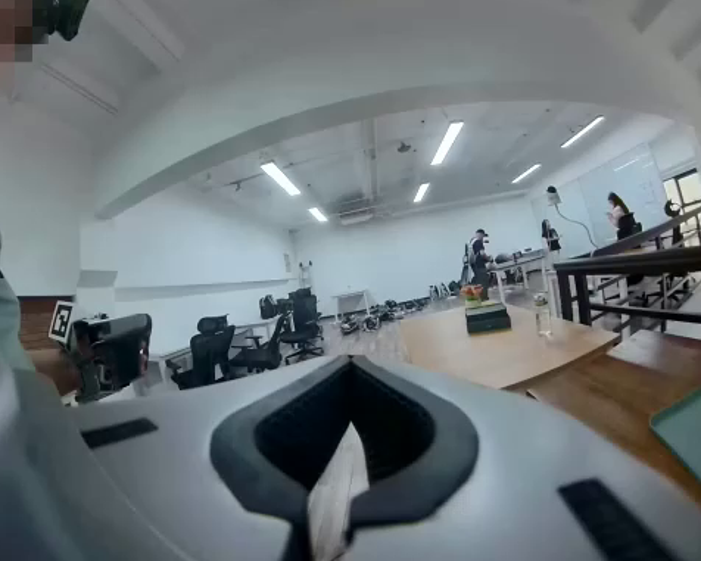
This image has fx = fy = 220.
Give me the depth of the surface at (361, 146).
11.5 feet
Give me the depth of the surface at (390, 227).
18.8 feet
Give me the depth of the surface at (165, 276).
8.1 feet
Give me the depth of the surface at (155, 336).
7.3 feet
